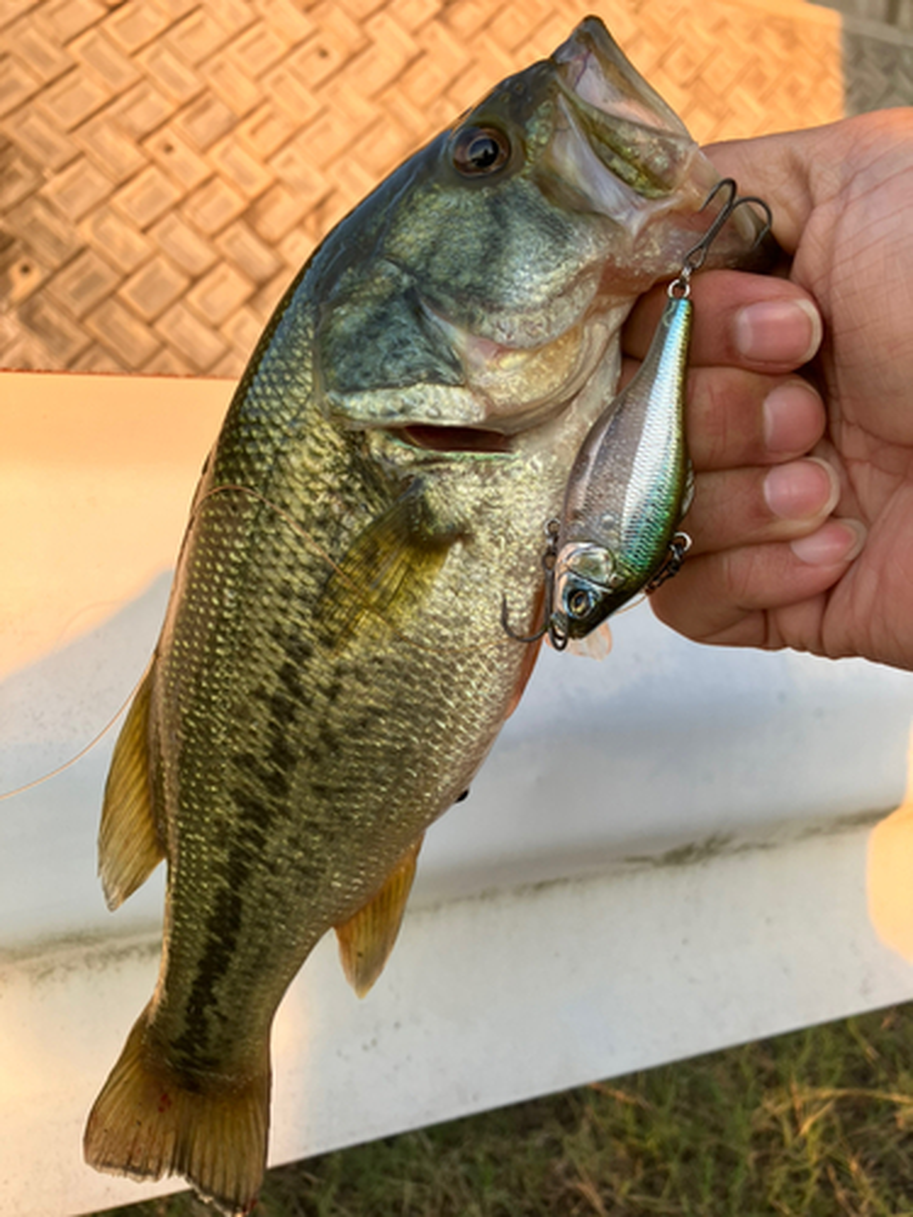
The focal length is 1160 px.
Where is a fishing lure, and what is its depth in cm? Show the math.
Pixel: (629, 480)
Endpoints: (566, 646), (731, 178)
Size in the image = sqrt((731 - 566)^2 + (646 - 178)^2) = 496 px
Physical size ≈ 8.2 cm
Distance = focal length * physical size / size in the image = 1160 * 8.2 / 496 = 19.2 cm
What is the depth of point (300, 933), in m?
0.231
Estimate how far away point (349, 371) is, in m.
0.196
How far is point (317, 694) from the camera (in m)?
0.209
